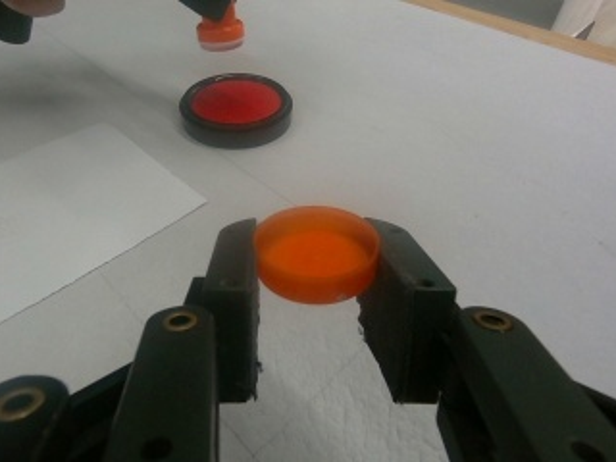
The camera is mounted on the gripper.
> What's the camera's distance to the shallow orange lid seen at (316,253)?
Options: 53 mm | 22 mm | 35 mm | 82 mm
82 mm
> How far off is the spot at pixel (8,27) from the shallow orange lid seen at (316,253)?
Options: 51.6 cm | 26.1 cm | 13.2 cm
26.1 cm
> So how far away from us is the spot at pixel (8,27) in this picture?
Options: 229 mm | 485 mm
229 mm
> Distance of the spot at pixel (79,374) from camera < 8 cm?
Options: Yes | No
No
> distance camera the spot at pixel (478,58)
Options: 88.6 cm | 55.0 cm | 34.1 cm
34.1 cm
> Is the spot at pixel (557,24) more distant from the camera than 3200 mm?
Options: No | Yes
No
